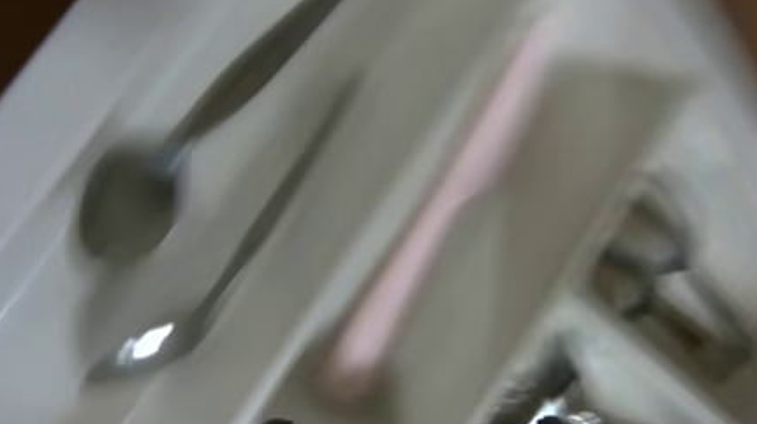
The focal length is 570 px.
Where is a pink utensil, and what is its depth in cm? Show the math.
Position in the image: (356, 359)
Edge pixels: (334, 396), (554, 30)
Size in the image = sqrt((554 - 334)^2 + (396 - 30)^2) = 427 px
True size ≈ 16.8 cm
Distance from the camera = focal length * true size / size in the image = 570 * 16.8 / 427 = 22.4 cm
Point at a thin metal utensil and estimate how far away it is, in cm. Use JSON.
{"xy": [168, 340], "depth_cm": 19.0}
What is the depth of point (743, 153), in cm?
25.0
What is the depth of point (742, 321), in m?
0.347
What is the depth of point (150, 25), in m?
0.130
